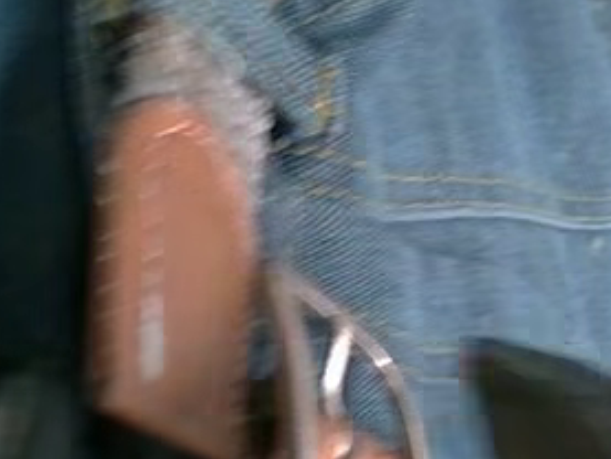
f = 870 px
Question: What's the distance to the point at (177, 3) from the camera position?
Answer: approximately 10 centimetres

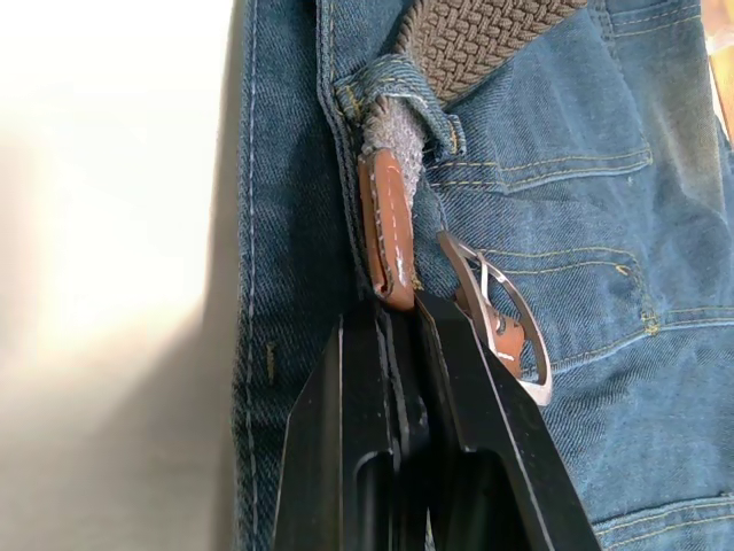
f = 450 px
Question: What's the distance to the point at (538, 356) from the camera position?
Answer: approximately 12 centimetres

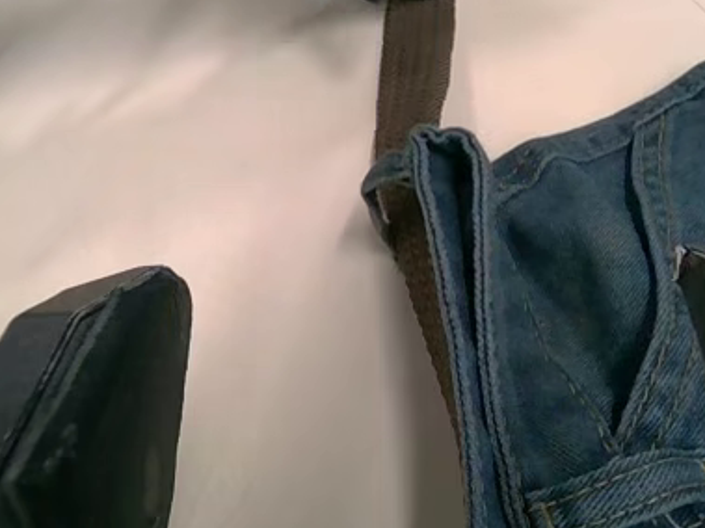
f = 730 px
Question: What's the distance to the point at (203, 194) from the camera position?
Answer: approximately 27 centimetres

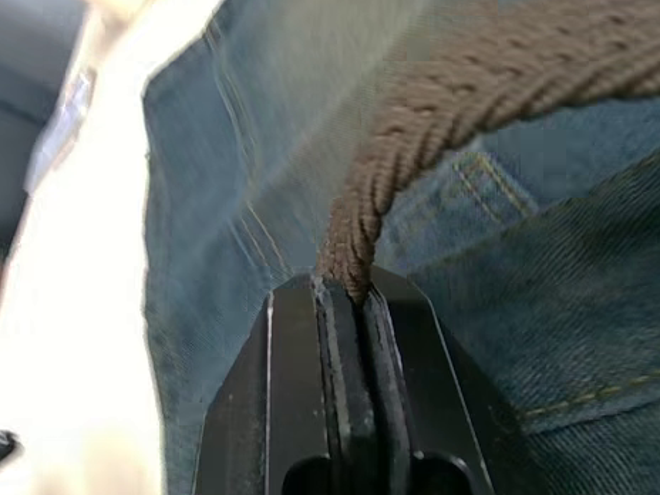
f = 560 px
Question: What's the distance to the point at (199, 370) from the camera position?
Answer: approximately 21 centimetres

